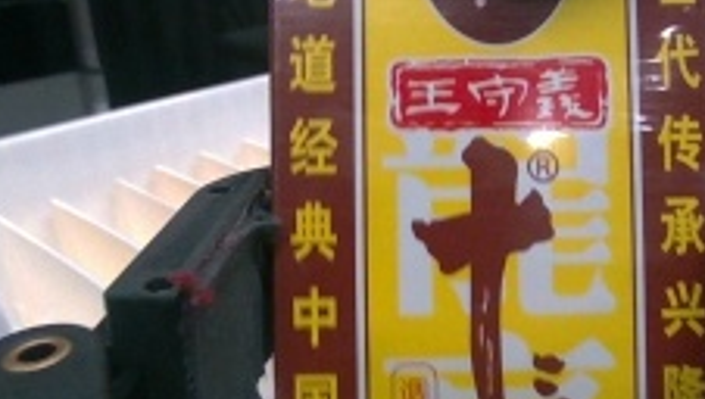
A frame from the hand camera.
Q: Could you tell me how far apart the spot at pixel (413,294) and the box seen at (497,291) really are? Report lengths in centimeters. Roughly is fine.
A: 1
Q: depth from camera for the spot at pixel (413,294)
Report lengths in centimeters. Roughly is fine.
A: 8
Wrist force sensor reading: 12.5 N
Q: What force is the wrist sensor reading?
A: The wrist force sensor reads 12.5 N.
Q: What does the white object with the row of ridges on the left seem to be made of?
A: It seems to be made of plastic.
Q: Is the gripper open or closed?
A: I can't tell for sure, because not enough of the gripper is in view.
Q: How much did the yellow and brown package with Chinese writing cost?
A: Can't tell from the photo.
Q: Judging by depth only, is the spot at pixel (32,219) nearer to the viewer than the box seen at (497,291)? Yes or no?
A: no
